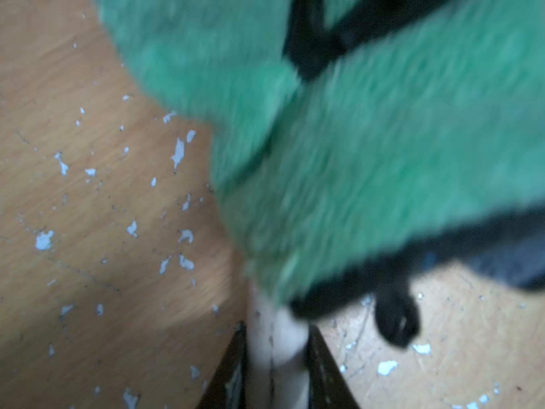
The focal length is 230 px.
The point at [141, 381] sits 98 mm from the camera.
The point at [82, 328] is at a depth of 102 mm.
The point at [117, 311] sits 103 mm from the camera.
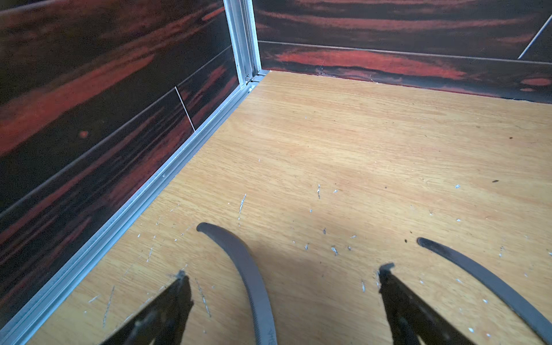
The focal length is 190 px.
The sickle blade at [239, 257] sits 177 mm from the camera.
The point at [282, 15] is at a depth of 348 mm.
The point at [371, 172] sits 231 mm from the camera.
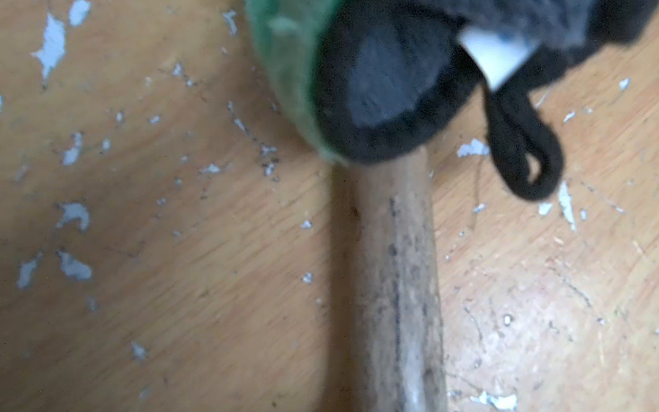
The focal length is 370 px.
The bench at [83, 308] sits 101 mm from the camera.
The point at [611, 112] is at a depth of 106 mm.
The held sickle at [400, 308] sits 80 mm from the camera.
